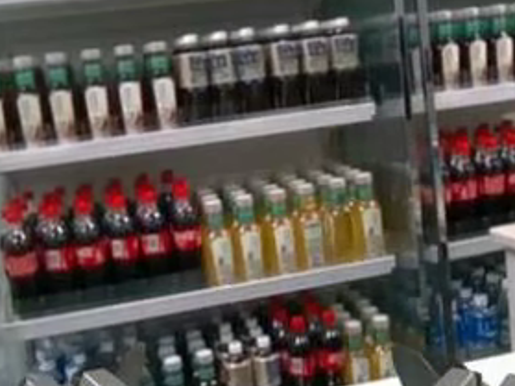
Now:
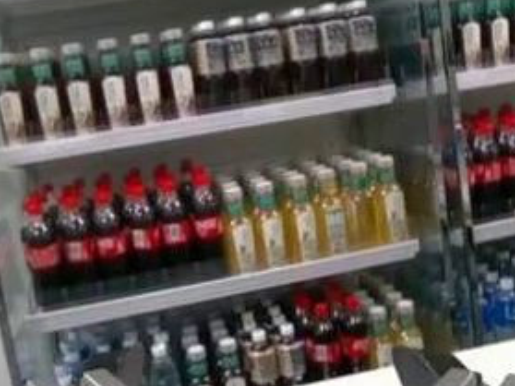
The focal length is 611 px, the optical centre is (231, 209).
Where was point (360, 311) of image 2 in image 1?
[336, 325]
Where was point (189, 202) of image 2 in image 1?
[168, 213]
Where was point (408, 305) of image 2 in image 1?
[384, 320]
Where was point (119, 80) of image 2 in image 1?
[101, 90]
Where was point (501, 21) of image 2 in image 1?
[479, 43]
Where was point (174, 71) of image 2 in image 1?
[157, 83]
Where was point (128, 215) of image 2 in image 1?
[107, 225]
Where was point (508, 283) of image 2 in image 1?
[482, 300]
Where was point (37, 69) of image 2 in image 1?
[21, 77]
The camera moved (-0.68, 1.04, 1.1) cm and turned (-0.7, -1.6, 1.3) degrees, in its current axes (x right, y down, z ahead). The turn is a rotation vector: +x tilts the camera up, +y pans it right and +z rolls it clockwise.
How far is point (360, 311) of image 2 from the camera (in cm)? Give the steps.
Match in image 1: (336, 325)
Lens distortion: small
Without the rotation = (336, 325) rotated by (0.7, 1.6, -1.3) degrees = (356, 315)
Parallax in x = 356 - 360 = -4 px, too small to triangulate
Depth ≈ 144.7 cm
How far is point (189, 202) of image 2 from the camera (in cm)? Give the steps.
Match in image 1: (168, 213)
Lens distortion: small
Without the rotation = (168, 213) rotated by (0.7, 1.6, -1.3) degrees = (185, 207)
Parallax in y = 207 - 202 = 5 px, too small to triangulate
Depth ≈ 134.1 cm
